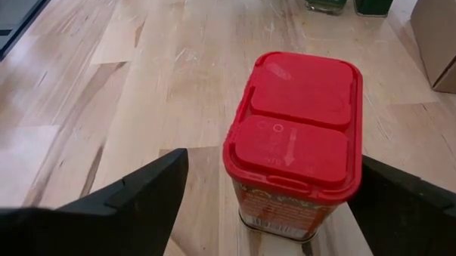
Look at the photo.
Question: Before grasping the red lid, what lateral and vertical alignment move is needed (millimetres)? Number only. Count right and down as positive.
Answer: (6, -20)

Question: Am I, at my fingertips, closer than 120 millimeters to the cardboard box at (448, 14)?
Answer: nope

